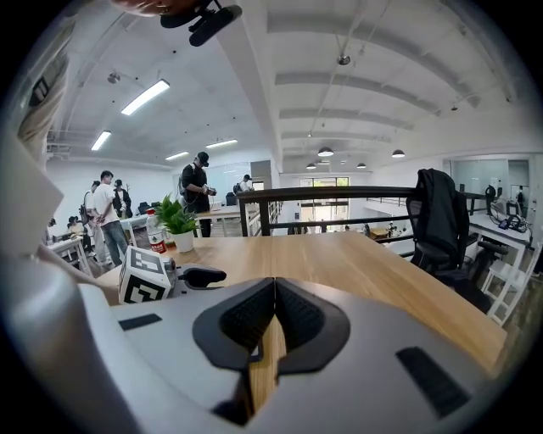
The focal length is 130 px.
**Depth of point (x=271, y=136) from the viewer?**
2.4 m.

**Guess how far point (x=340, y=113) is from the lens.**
3.5 m.

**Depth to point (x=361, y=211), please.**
7.6 m.

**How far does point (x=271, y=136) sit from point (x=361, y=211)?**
7.9 m.

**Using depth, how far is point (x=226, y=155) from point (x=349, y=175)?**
6.7 m.

